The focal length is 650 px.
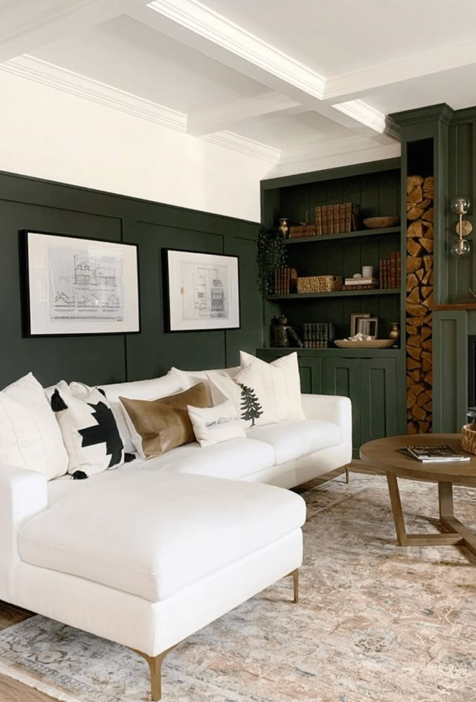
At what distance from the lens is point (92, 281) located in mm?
4261

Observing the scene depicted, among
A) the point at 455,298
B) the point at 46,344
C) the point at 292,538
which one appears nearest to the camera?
the point at 292,538

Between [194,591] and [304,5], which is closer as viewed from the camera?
[194,591]

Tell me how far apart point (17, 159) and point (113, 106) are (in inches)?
37.3

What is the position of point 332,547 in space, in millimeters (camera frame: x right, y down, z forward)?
(478, 991, 3274)

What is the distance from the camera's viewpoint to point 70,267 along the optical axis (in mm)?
4120

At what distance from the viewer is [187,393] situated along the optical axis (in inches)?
151

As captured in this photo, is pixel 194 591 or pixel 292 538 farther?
pixel 292 538

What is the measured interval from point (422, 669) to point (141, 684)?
921 millimetres

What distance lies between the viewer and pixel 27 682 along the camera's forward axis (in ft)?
6.93

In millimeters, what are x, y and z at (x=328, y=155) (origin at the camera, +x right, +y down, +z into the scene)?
(804, -1731, 5753)

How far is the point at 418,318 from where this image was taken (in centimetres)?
507

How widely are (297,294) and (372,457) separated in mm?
2925

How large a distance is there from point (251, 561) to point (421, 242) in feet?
11.1

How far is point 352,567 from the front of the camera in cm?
302

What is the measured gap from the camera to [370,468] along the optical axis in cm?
503

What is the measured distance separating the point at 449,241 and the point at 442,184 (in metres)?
0.43

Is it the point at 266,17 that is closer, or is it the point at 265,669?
the point at 265,669

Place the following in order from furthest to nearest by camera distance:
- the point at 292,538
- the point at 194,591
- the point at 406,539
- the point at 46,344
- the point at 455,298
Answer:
the point at 455,298, the point at 46,344, the point at 406,539, the point at 292,538, the point at 194,591

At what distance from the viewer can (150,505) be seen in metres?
2.36

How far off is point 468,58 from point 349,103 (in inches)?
36.6

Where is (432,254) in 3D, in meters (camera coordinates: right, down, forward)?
(1.49, -0.74, 4.99)

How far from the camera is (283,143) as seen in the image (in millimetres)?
5780
